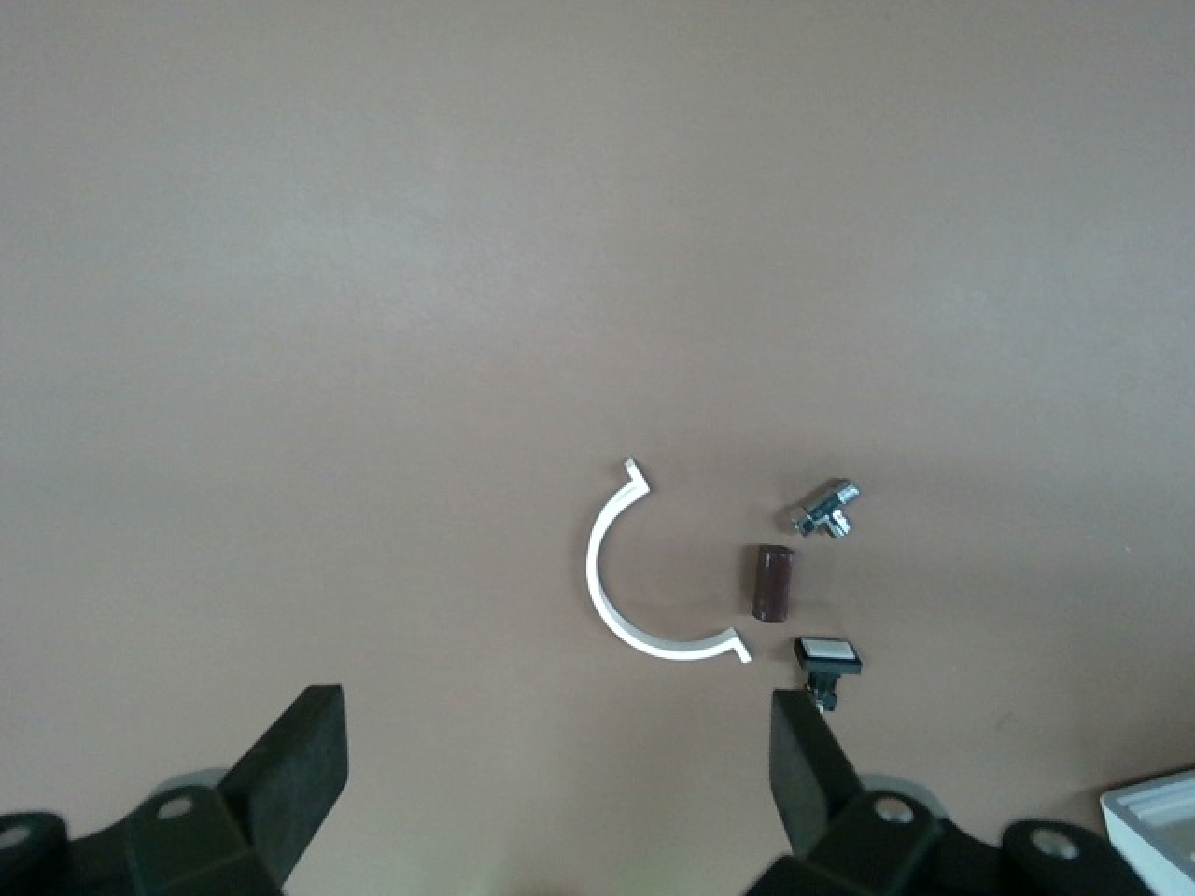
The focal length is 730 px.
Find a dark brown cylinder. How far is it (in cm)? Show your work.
Pixel: (773, 560)
Endpoints: (767, 620), (777, 546)
Span in the image = √((777 − 767)² + (620 − 546)²) = 75 px
Real span ≈ 6.3 cm
Depth = focal length × real span ÷ span in the image = 730 × 6.3 ÷ 75 = 61.3 cm
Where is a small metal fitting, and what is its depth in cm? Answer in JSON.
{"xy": [818, 512], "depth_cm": 59.8}
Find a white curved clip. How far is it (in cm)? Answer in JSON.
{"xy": [645, 643], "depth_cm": 61.9}
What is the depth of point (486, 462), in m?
0.617
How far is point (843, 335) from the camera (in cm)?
59.6
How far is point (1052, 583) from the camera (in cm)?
62.5
